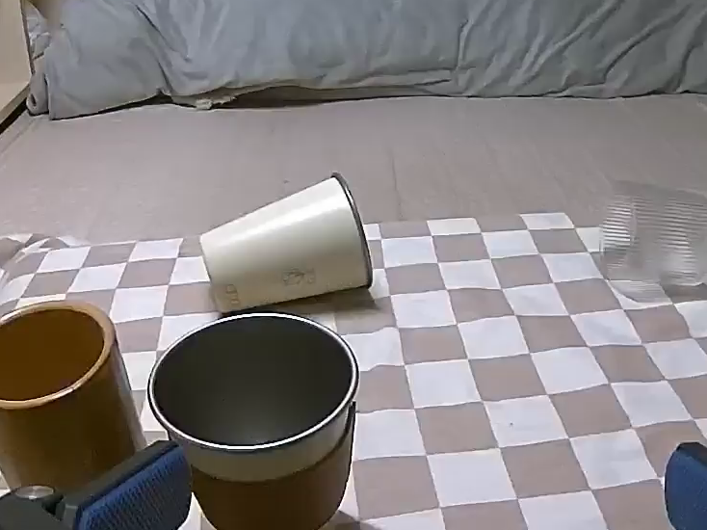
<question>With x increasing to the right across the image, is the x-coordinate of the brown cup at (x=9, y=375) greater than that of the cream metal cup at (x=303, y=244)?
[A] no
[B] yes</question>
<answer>A</answer>
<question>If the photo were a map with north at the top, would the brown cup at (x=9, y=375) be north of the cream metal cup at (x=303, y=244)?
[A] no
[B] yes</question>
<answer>A</answer>
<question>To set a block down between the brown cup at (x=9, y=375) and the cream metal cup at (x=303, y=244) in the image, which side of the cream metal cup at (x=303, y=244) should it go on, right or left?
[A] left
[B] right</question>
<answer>A</answer>
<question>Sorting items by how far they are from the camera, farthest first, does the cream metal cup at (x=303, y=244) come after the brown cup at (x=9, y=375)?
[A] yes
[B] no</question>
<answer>B</answer>
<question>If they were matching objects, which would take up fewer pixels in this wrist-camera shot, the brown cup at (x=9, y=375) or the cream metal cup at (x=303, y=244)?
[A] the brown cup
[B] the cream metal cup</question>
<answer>B</answer>
